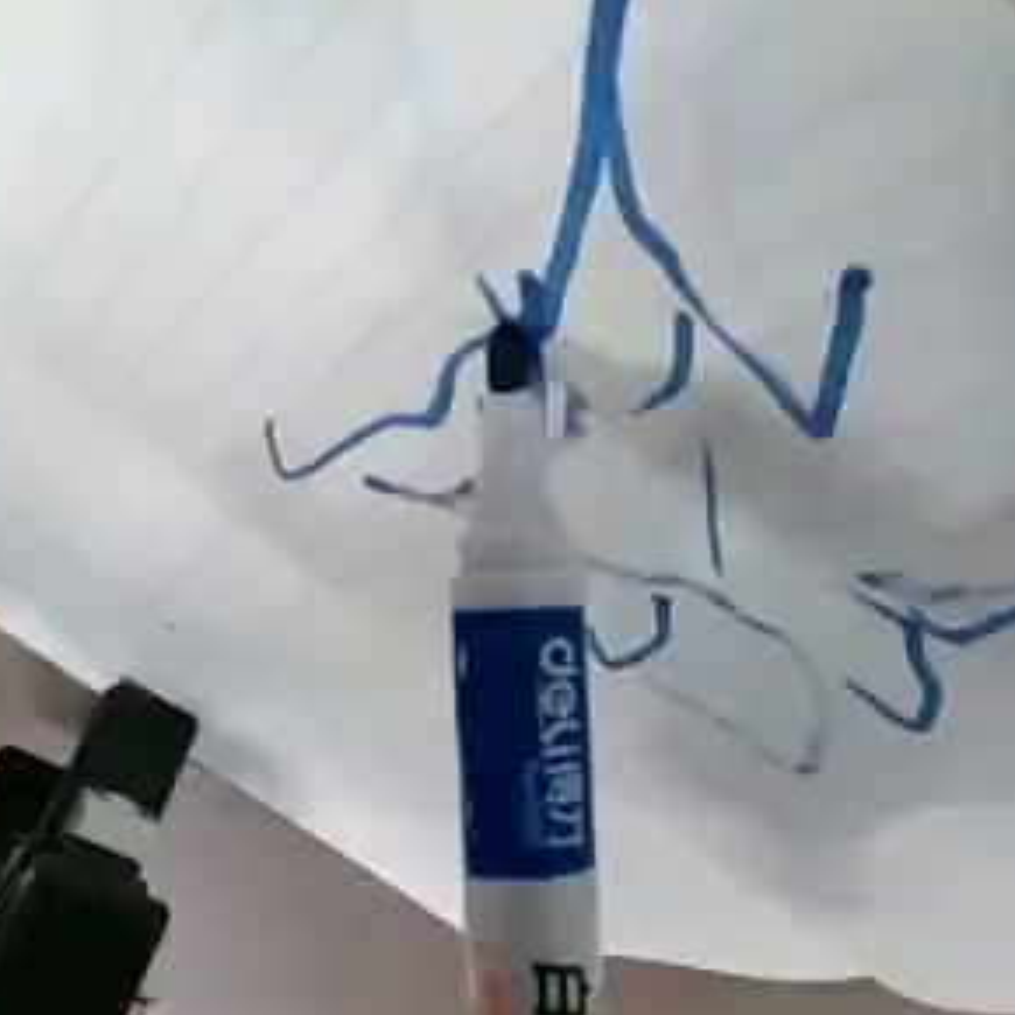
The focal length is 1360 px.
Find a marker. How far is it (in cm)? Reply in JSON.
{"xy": [519, 589], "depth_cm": 12.9}
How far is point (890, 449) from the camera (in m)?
0.137
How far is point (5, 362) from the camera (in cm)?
18.7
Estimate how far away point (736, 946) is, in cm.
27.8
